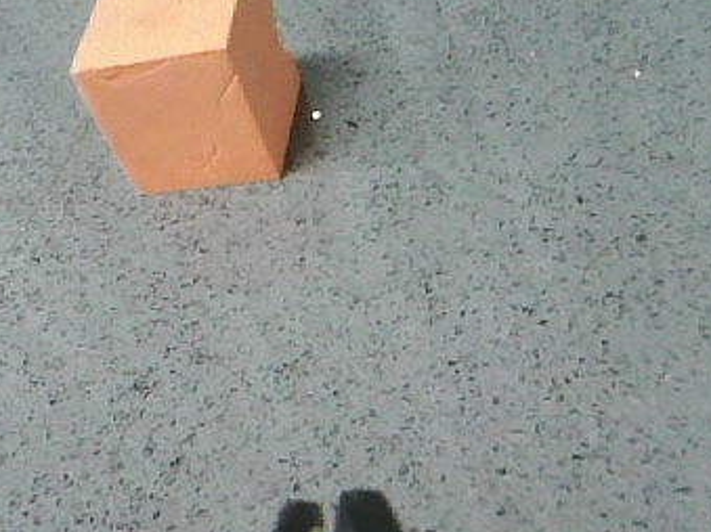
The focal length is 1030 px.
Could you estimate how far the point at (256, 206) is from the camera in cm? Tell me briefly. -> The depth of the point at (256, 206) is 38.6 cm.
Please compare the point at (303, 279) and the point at (5, 202) and say which is nearer to the camera. Use a full sentence. -> In the depth comparison of the point at (303, 279) and the point at (5, 202), the closer one is the point at (303, 279).
How far off is the point at (644, 105) from whoever took this picture in cm? Use a full sentence. -> The camera is separated from the point at (644, 105) by 37.0 cm.
So is the point at (661, 17) further from the camera than 80 cm, would you say? -> No
Can you measure the point at (644, 105) to the point at (303, 279) in cm? Use a full sentence. -> The real-world distance between the point at (644, 105) and the point at (303, 279) is approximately 13.5 cm.
Measure the straight-line distance from the point at (661, 17) to the point at (5, 202). Give it in cm. Use a full sentence. -> The estimated distance from the point at (5, 202) to the point at (661, 17) is 27.1 cm.
How far away does the point at (227, 7) sit from the point where this was shot in cm? Use a full sentence. -> The estimated depth of the point at (227, 7) from the camera is 36.5 cm.
